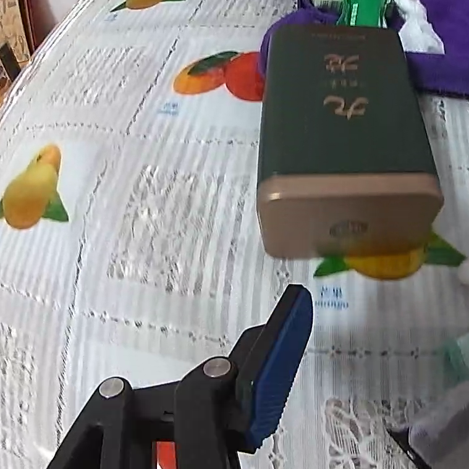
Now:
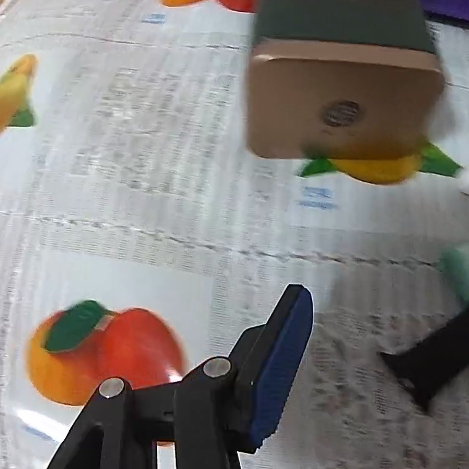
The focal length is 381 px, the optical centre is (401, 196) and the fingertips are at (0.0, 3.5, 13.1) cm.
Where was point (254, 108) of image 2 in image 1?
[267, 229]
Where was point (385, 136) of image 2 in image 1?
[391, 240]
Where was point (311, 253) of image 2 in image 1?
[328, 348]
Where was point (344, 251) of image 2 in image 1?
[356, 345]
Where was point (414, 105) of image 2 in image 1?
[414, 218]
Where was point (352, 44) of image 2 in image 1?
[351, 174]
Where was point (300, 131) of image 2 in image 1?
[312, 236]
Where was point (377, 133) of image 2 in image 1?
[383, 238]
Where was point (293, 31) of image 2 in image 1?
[295, 166]
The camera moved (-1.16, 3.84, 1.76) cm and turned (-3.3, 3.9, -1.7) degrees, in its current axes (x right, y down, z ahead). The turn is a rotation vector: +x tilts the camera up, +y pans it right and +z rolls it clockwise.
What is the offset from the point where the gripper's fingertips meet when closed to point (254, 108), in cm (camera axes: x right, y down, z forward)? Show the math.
Same point in image 1: (267, 229)
Lens distortion: too large to triangulate
Estimated depth ≈ 13.9 cm
Right of the camera ≈ -5.8 cm
Down from the camera ≈ -3.5 cm
From the fingertips = (right, down, depth) - fingertips = (-5.8, -3.5, 13.9) - (0.0, 3.5, 13.1) = (-5.8, -7.0, 0.8) cm
Between the fingers? no
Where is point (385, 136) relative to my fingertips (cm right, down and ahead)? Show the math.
Same point in image 1: (391, 240)
Lens distortion: small
With the camera's turn undone = (391, 240) rotated by (3.3, -3.9, 1.7) degrees = (364, 217)
Parallax in y = 217 - 136 = 81 px
Pixels from centre = 217 - 196 = 21 px
Depth = (focal length · move down - pixels from centre · move ahead) / parallax = (381 · 3.84 - 21 · 1.76) / 81 = (1463.04 - 36.96) / 81 = 1426.08 / 81 = 17.6 cm
Right of the camera = (x - centre x) · depth / focal length = (385 - 401) · 17.6 / 381 = -0.7 cm
Down from the camera = (y - centre y) · depth / focal length = (136 - 196) · 17.6 / 381 = -2.8 cm
From the fingertips = (right, down, depth) - fingertips = (-0.7, -2.8, 17.6) - (0.0, 3.5, 13.1) = (-0.7, -6.3, 4.5) cm
Between the fingers? no
